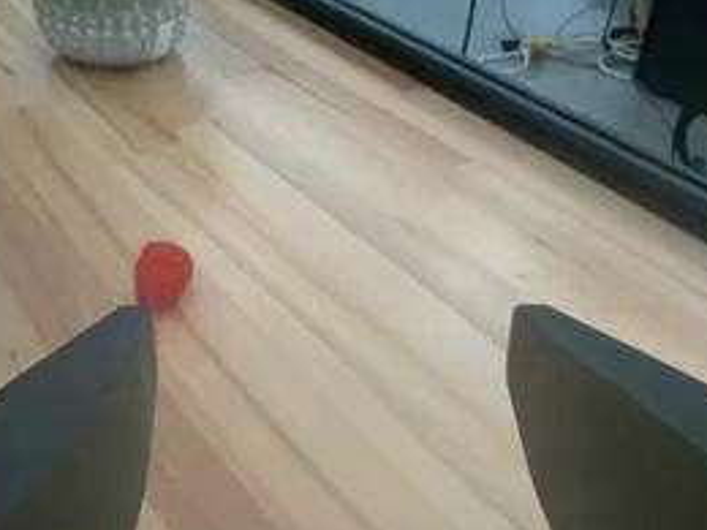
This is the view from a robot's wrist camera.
The spot at x=53, y=265 is how far from the camera? Tell me briefly.
Answer:
The camera is 35.7 centimetres from the spot at x=53, y=265.
please estimate depth for the spot at x=613, y=381
Tell me briefly.
Answer:
About 8.6 centimetres from the camera.
Say how far the spot at x=53, y=265 is from the spot at x=547, y=50. Tell me briefly.
Answer:
Around 244.9 centimetres, point to point.
From the camera, how far is the spot at x=547, y=50? Tell me briefly.
Answer:
It's roughly 261.9 centimetres from the lens.
I want to know how far the spot at x=572, y=371 is from the spot at x=613, y=381. Tell me briefly.
Answer:
Straight line: 0.7 centimetres.
